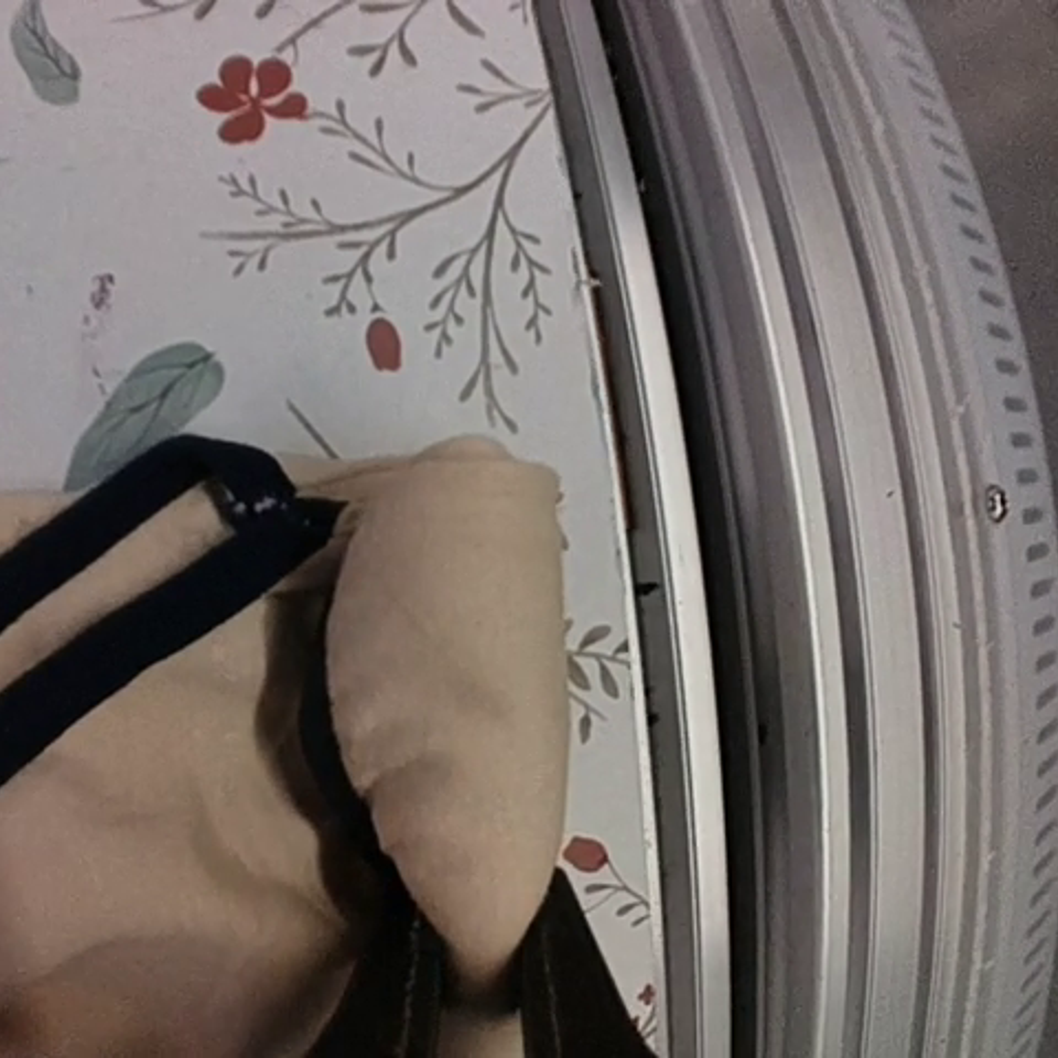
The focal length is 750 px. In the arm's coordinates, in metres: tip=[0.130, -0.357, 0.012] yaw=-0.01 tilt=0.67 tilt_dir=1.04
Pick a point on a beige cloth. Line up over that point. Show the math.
Beige cloth: at (155, 893)
Spot straight below the gripper: (481, 898)
Gap right in the image ≈ -0.043 m
Gap up in the image ≈ 0.006 m
Image right, in the arm's axes = (cos(yaw), sin(yaw)) = (cos(-0.01), sin(-0.01)) = (1.000, -0.010)
Image up, in the arm's axes = (-sin(yaw), cos(yaw)) = (0.010, 1.000)
Move = gap right * image right + gap up * image up = -0.043 * (1.000, -0.010) + 0.006 * (0.010, 1.000) = (-0.043, 0.006) m
New position = tip + move = (0.130, -0.357) + (-0.043, 0.006) = (0.087, -0.351) m
Length of the move = sqrt((-0.043)^2 + 0.006^2) = 0.043 m
Already lined up (within 0.02 m)? 0.043 >= 0.02, so no
